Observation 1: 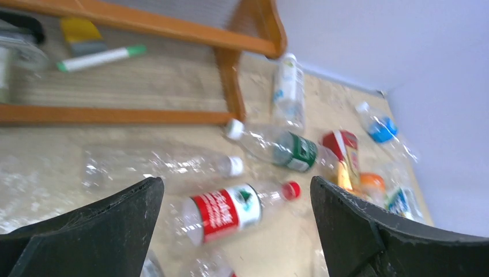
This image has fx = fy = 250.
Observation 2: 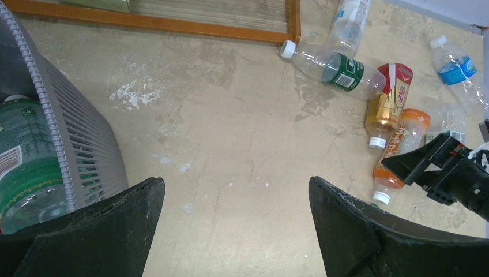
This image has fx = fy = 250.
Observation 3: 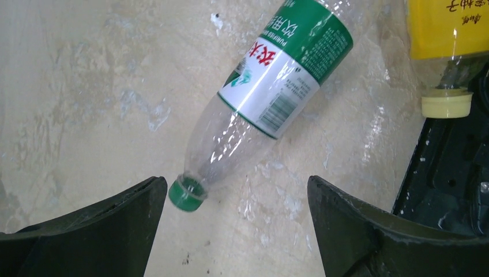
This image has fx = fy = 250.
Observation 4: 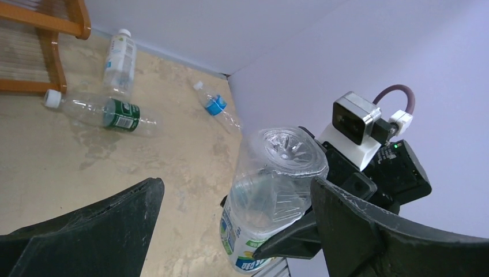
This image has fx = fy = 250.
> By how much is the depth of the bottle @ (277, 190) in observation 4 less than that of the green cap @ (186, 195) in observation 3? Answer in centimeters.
3.0 cm
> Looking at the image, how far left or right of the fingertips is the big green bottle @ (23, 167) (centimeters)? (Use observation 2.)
Left: 16.6 cm
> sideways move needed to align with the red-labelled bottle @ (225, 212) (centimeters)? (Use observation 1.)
Left: 2.2 cm
